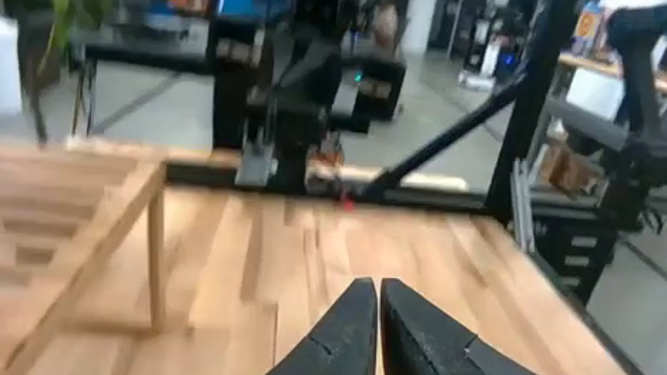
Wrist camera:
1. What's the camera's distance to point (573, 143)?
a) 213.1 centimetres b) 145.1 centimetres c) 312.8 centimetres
c
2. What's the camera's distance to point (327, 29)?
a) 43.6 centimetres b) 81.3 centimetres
a
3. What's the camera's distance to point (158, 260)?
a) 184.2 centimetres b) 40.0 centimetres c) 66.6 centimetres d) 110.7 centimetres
b
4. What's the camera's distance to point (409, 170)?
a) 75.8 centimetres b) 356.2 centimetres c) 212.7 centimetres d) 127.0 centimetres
a
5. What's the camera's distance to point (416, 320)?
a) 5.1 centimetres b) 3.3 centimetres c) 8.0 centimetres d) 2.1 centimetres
c
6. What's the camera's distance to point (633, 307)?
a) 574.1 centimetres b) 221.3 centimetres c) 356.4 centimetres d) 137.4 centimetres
b
